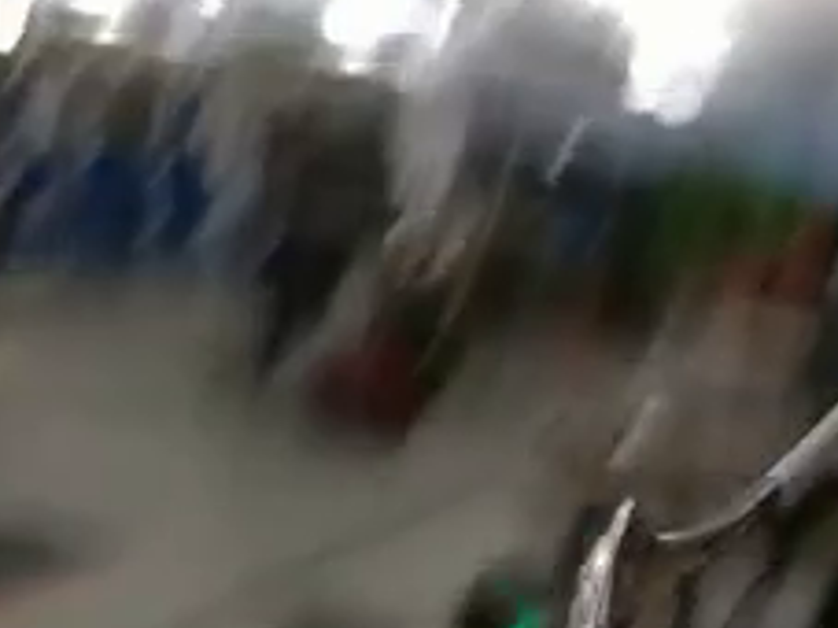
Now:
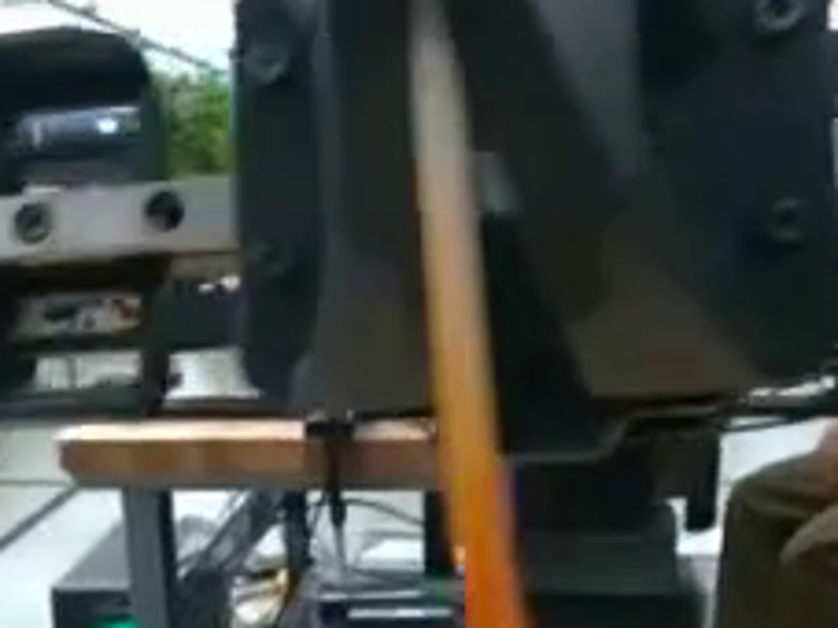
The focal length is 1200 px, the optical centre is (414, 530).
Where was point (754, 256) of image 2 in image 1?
moved
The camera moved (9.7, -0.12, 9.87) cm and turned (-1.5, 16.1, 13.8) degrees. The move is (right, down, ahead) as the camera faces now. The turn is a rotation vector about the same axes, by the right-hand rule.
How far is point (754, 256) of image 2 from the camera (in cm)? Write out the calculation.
Same point in image 1: it moved, so can't triangulate
Estimated depth ≈ 13.7 cm
